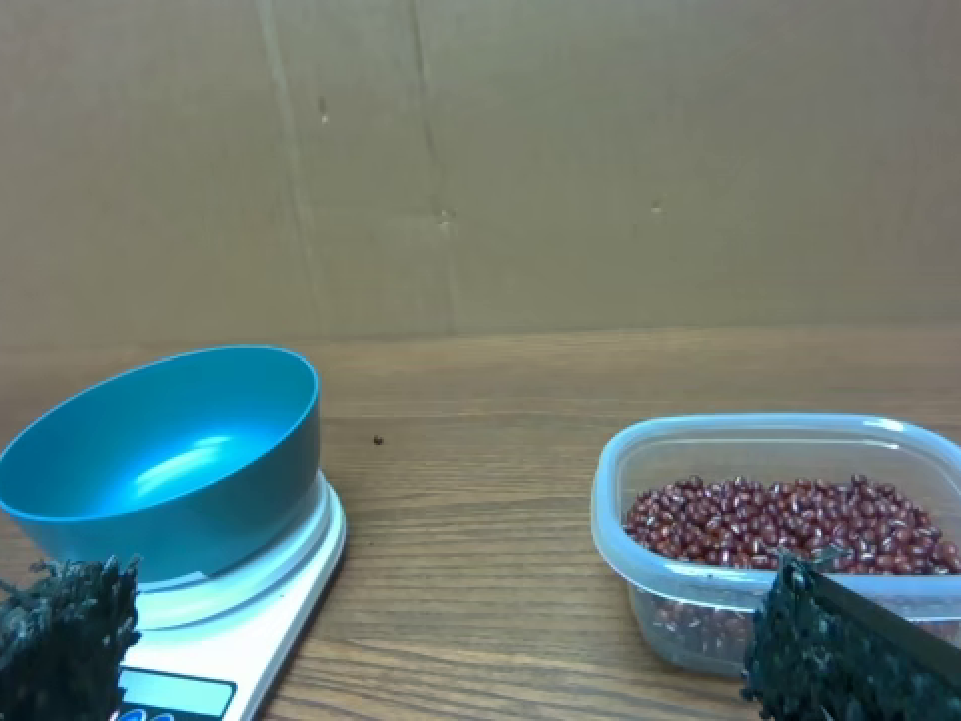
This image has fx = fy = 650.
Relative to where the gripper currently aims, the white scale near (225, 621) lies 11.2 centimetres to the left and 17.6 centimetres down.
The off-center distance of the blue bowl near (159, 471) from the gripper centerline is 18.5 centimetres to the left.
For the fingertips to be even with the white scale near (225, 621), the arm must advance 16.0 centimetres.
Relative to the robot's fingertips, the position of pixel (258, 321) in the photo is higher.
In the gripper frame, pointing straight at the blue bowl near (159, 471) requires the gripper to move down.
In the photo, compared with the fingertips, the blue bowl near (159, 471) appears higher.
